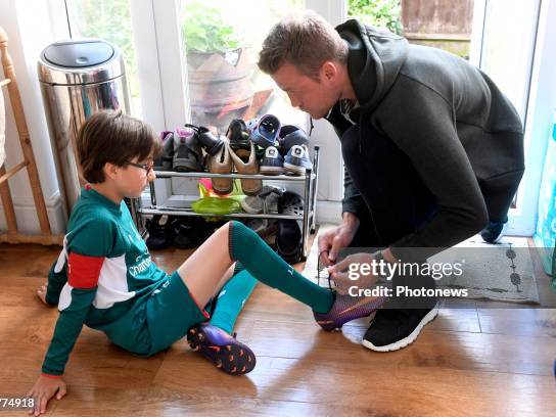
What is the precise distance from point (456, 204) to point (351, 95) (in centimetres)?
36

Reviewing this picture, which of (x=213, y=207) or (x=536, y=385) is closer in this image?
(x=536, y=385)

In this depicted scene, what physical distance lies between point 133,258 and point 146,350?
0.25 m

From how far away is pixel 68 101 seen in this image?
2016 millimetres

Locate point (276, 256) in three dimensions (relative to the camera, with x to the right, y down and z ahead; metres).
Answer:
(0.00, 0.13, 1.62)

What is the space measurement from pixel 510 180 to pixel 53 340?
1.24 metres

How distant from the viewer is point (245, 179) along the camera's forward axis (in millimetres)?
2098

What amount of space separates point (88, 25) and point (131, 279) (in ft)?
3.81

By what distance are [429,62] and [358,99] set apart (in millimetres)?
192

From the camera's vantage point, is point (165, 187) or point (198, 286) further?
point (165, 187)

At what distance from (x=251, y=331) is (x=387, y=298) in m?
0.40

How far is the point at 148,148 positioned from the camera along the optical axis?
1.52 metres

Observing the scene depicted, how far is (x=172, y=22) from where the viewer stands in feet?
7.17

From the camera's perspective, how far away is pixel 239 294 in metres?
1.81

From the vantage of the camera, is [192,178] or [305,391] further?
[192,178]

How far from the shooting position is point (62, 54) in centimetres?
201

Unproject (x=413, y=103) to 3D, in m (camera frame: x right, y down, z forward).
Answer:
(0.31, -0.24, 1.38)

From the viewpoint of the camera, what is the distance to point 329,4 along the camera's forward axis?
2.06 m

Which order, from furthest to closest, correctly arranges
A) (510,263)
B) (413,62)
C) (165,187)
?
(165,187)
(510,263)
(413,62)

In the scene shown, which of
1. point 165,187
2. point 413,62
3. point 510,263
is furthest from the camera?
point 165,187

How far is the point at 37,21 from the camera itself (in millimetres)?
2145

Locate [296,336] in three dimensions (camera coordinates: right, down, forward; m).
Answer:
(0.05, 0.36, 1.73)

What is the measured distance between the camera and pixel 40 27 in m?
2.16
